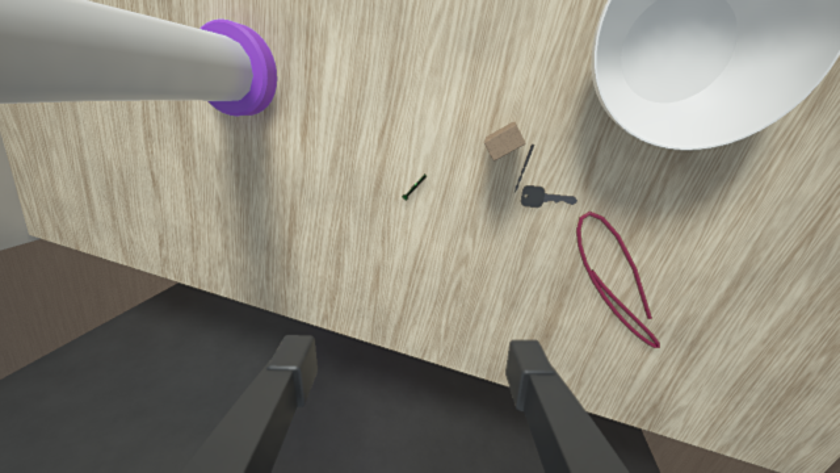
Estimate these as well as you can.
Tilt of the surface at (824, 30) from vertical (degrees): 13
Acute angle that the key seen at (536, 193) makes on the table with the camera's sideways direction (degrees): 3
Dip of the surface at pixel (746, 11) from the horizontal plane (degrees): 36
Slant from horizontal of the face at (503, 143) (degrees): 0
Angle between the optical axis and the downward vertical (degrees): 24
